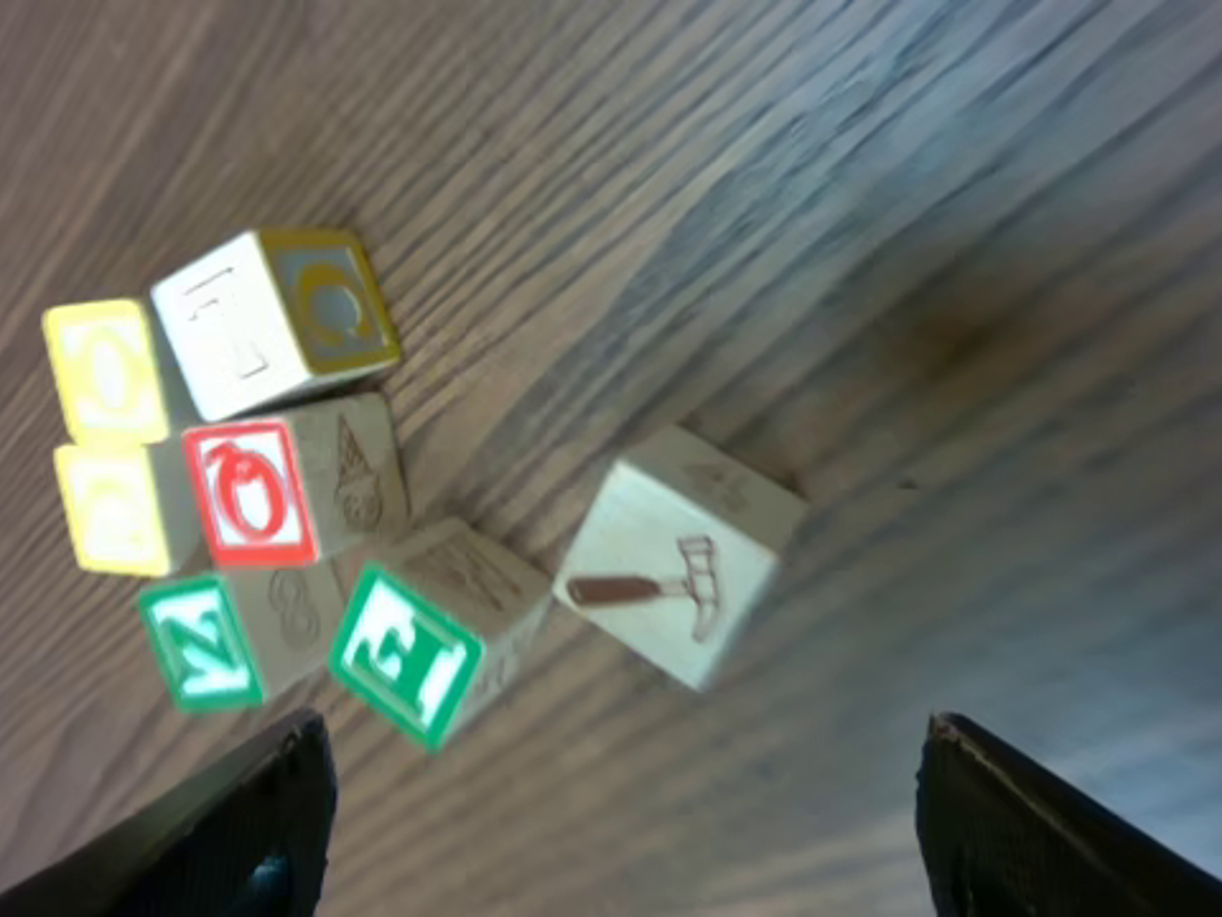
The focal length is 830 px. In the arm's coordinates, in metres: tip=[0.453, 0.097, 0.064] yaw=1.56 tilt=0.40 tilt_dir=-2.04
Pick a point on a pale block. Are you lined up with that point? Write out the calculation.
Pale block: at (665, 574)
Spot straight below the gripper: (713, 612)
Error right in the image ≈ -0.008 m
Error up in the image ≈ 0.005 m
Image right, in the arm's axes = (cos(yaw), sin(yaw)) = (cos(1.56), sin(1.56)) = (0.011, 1.000)
Image up, in the arm's axes = (-sin(yaw), cos(yaw)) = (-1.000, 0.011)
Move = error right · image right + error up · image up = -0.008 · (0.011, 1.000) + 0.005 · (-1.000, 0.011) = (-0.005, -0.008) m
Goal = tip + move = (0.453, 0.097) + (-0.005, -0.008) = (0.448, 0.089) m
Length of the move = √((-0.005)² + (-0.008)²) = 0.009 m
Lined up (within 0.02 m)? 0.009 < 0.02, so yes
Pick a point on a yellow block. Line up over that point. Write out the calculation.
Yellow block: at (100, 334)
Spot straight below the gripper: (713, 612)
Error right in the image ≈ -0.132 m
Error up in the image ≈ 0.038 m
Image right, in the arm's axes = (cos(yaw), sin(yaw)) = (cos(1.56), sin(1.56)) = (0.011, 1.000)
Image up, in the arm's axes = (-sin(yaw), cos(yaw)) = (-1.000, 0.011)
Move = error right · image right + error up · image up = -0.132 · (0.011, 1.000) + 0.038 · (-1.000, 0.011) = (-0.039, -0.132) m
Goal = tip + move = (0.453, 0.097) + (-0.039, -0.132) = (0.414, -0.035) m
Length of the move = √((-0.039)² + (-0.132)²) = 0.138 m
Lined up before moving (within 0.02 m)? 0.138 ≥ 0.02, so no
